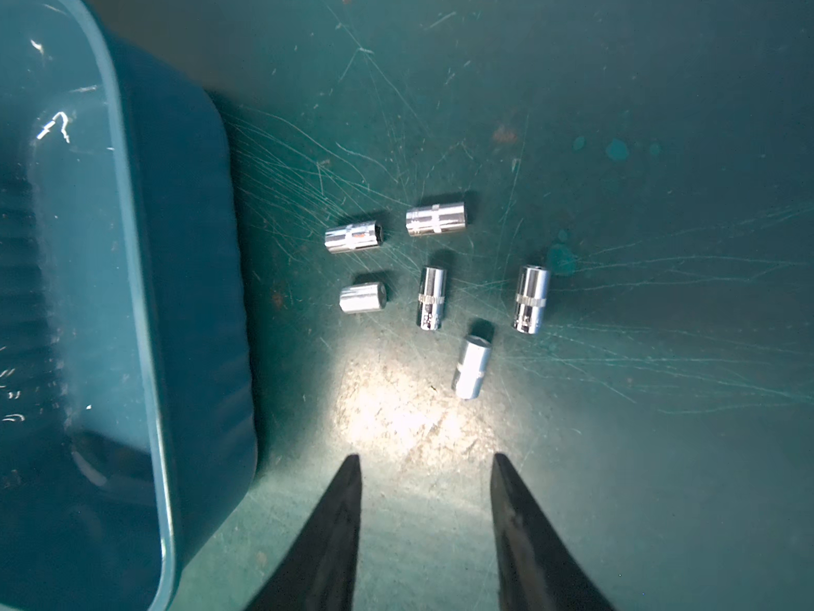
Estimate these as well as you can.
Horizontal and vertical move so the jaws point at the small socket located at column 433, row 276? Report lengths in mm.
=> 7 mm right, 23 mm up
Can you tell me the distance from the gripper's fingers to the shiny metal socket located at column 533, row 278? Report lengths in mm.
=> about 88 mm
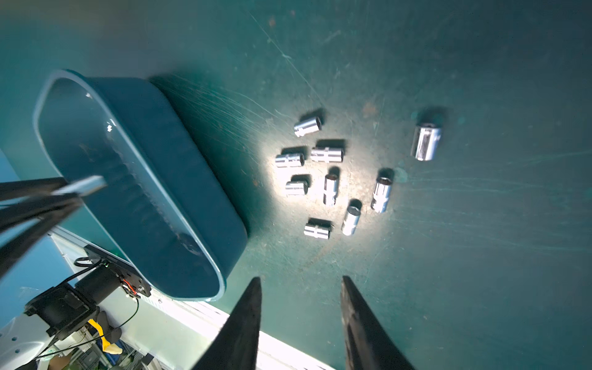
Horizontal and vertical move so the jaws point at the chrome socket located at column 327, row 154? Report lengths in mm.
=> 26 mm right, 28 mm up
